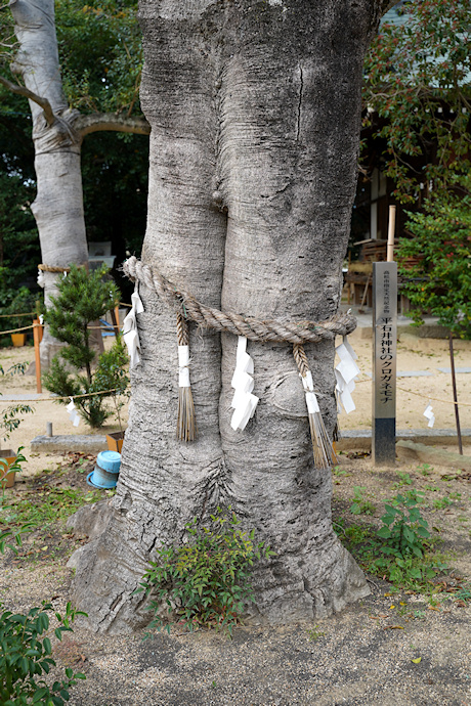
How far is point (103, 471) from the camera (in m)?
3.76
